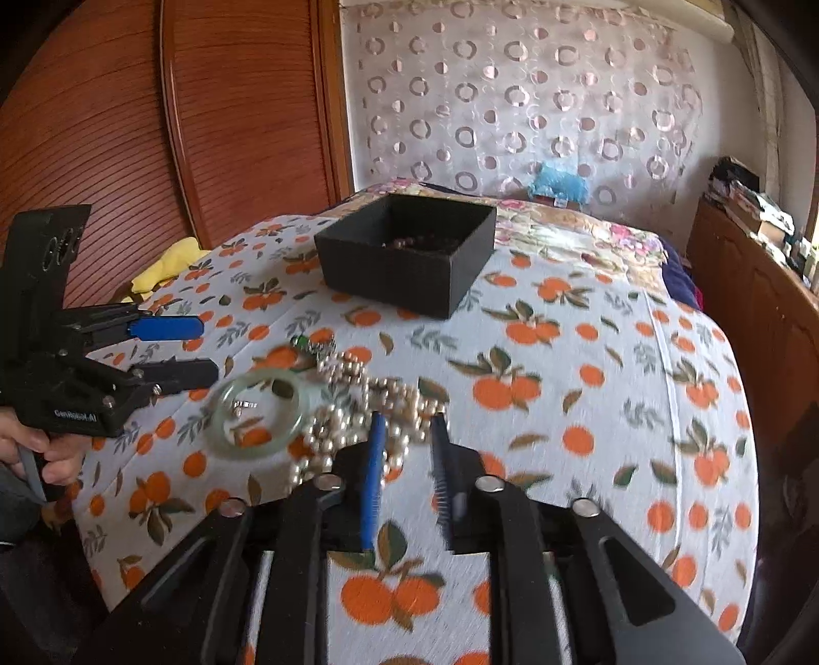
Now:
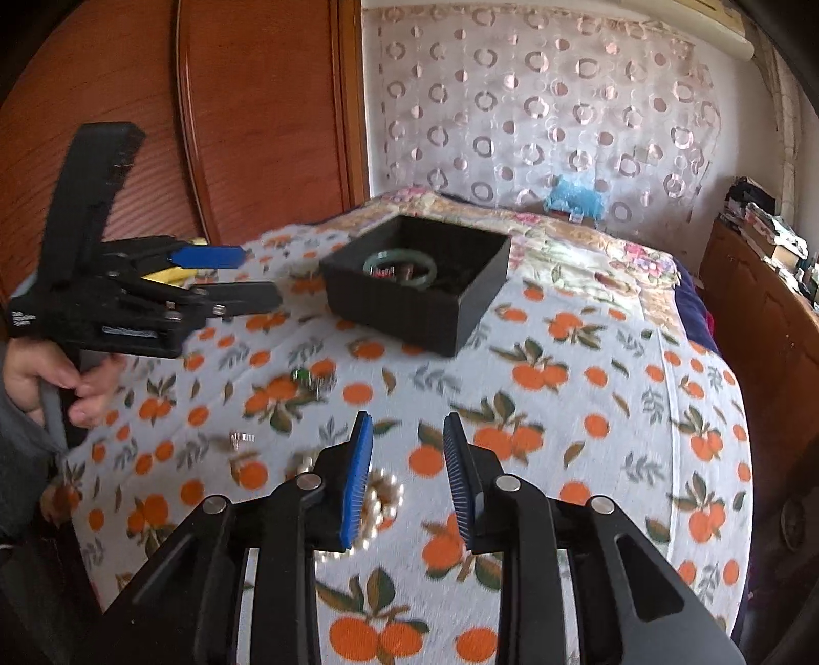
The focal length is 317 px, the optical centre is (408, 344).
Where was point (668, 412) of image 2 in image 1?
[660, 364]
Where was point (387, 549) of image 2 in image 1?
[395, 500]
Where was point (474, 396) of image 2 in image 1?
[470, 352]
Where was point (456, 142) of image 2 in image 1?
[439, 134]
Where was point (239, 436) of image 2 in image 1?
[241, 404]
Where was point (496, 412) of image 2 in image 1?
[493, 365]
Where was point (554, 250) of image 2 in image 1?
[540, 233]
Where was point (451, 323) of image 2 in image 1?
[444, 282]
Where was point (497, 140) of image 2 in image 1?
[479, 130]
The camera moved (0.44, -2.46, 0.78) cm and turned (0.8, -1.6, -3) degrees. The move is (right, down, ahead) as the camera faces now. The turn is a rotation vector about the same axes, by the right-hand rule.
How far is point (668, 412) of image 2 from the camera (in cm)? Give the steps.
Match in image 1: (660, 364)
Lens distortion: too large to triangulate
Depth ≈ 18.2 cm
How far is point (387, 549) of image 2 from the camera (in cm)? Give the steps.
Match in image 1: (395, 500)
Lens distortion: too large to triangulate
Depth ≈ 14.0 cm
